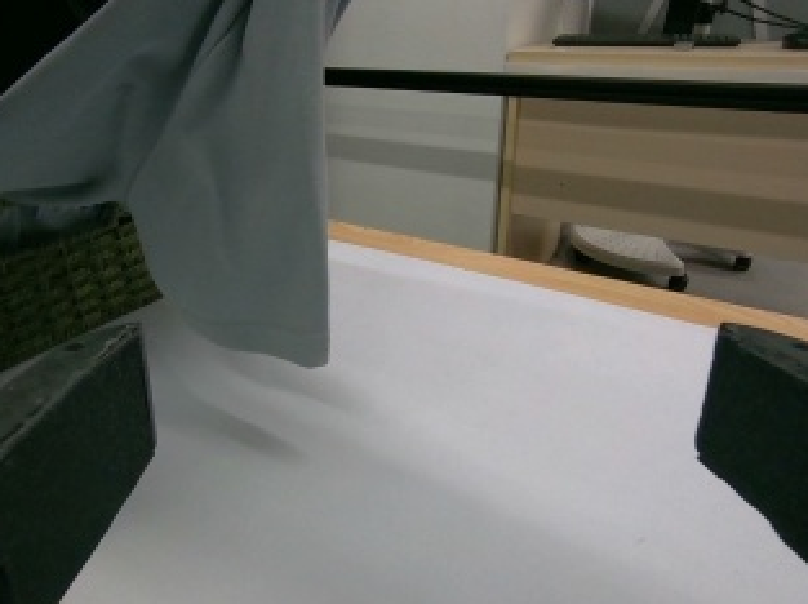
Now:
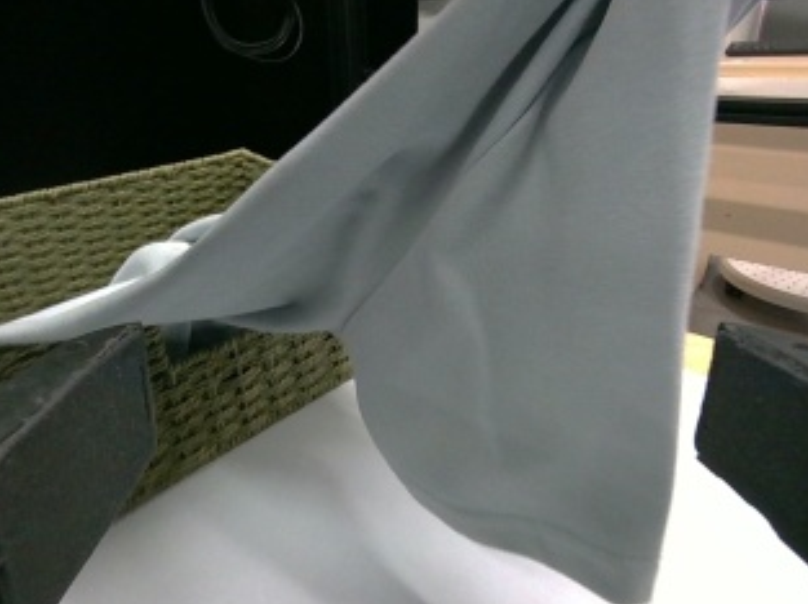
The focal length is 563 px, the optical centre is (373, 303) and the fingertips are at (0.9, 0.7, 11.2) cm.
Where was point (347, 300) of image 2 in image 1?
[126, 171]
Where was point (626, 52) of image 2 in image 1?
out of view
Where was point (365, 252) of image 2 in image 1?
[133, 131]
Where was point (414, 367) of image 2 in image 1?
[175, 213]
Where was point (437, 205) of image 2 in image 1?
[178, 97]
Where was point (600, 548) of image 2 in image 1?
[294, 331]
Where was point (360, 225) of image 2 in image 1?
[126, 109]
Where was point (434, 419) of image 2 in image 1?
[193, 250]
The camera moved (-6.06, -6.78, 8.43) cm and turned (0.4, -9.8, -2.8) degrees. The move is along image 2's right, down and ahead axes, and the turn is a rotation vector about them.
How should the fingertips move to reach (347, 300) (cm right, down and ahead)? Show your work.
Same point in image 1: (126, 171)
Lens distortion: small
With the camera's turn undone = (126, 171) rotated by (-0.4, 9.8, 2.8) degrees = (240, 173)
Shift in y = 173 - 300 = -127 px
Pixels from centre = 173 - 303 = -130 px
Depth = (focal length * move down - pixels from centre * move ahead) / shift = (563 * (-6.78) - (-130) * 8.43) / (-127) = (-3817.14 - (-1095.9)) / (-127) = -2721.24 / (-127) = 21.4 cm
Right of the camera = (x - centre x) * depth / focal length = (347 - 373) * 21.4 / 563 = -1.0 cm
Down from the camera = (y - centre y) * depth / focal length = (300 - 303) * 21.4 / 563 = -0.1 cm
Offset = (right, down, depth) - fingertips = (-1.0, -0.1, 21.4) - (0.9, 0.7, 11.2) = (-1.9, -0.8, 10.2) cm
Would the fingertips close on that exact spot? no
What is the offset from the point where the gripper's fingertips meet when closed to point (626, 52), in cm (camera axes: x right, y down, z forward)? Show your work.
Same point in image 1: out of view, so can't triangulate
Depth ≈ 13.2 cm
Right of the camera = (x - centre x) * depth / focal length = (626 - 373) * 13.2 / 563 = 5.9 cm
Down from the camera = (y - centre y) * depth / focal length = (52 - 303) * 13.2 / 563 = -5.9 cm
Offset = (right, down, depth) - fingertips = (5.9, -5.9, 13.2) - (0.9, 0.7, 11.2) = (5.0, -6.6, 2.0) cm
Would the fingertips close on that exact spot? no
